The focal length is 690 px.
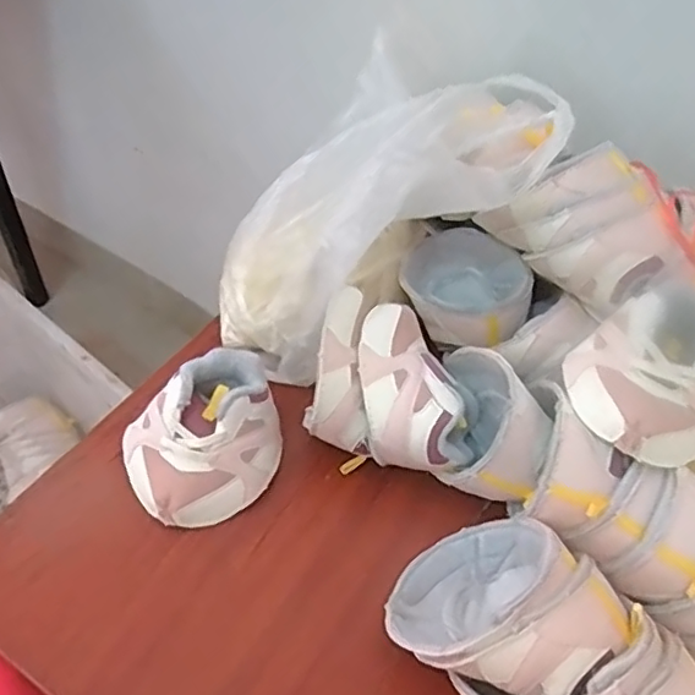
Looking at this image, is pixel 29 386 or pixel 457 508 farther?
pixel 29 386

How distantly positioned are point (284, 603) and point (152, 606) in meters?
0.090

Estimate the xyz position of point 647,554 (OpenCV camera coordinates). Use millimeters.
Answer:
(184, 127, 424)

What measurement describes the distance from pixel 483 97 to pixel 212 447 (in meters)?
0.323

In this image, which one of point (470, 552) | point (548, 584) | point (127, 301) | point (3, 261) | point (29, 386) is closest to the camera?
point (548, 584)

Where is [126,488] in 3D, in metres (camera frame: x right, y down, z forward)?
(-0.168, 0.107, 0.526)

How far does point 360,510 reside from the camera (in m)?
0.526

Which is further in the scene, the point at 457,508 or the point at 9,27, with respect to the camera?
the point at 9,27

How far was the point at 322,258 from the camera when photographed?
0.531 m

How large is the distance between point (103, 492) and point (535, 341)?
353 millimetres

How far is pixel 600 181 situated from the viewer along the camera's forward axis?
52.2cm

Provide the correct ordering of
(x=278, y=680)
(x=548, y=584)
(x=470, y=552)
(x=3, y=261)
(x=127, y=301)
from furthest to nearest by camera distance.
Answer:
1. (x=3, y=261)
2. (x=127, y=301)
3. (x=470, y=552)
4. (x=278, y=680)
5. (x=548, y=584)

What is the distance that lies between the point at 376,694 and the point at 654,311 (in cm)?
30.7

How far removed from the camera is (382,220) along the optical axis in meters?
0.505

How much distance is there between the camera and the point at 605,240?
0.515 metres

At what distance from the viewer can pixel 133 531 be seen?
0.503 meters

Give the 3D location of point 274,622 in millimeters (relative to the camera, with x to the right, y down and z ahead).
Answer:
(-49, 186, 469)

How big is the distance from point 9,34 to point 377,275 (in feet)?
3.093

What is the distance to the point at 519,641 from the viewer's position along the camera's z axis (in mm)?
394

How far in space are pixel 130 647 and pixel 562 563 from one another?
28.3 centimetres

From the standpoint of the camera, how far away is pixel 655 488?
433 millimetres

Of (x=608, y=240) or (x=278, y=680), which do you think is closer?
(x=278, y=680)

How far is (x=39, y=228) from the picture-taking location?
4.395ft
